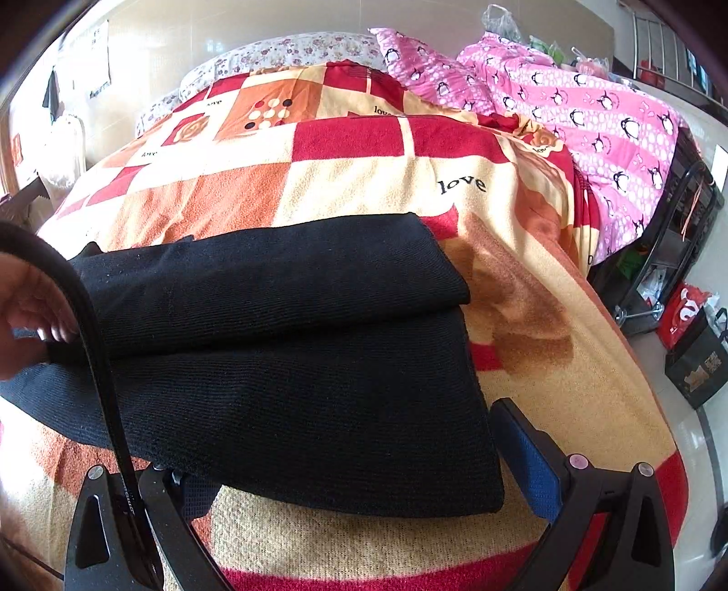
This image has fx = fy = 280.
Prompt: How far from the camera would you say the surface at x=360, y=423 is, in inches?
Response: I'd say 3.3 inches.

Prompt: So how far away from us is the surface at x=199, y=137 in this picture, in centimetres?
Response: About 50.9 centimetres.

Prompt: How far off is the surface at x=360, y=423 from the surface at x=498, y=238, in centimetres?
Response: I get 17.5 centimetres.

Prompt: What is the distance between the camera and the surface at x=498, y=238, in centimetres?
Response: I'd estimate 18.9 centimetres.

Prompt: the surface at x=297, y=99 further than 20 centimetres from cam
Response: Yes.

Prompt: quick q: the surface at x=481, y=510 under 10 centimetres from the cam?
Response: Yes.

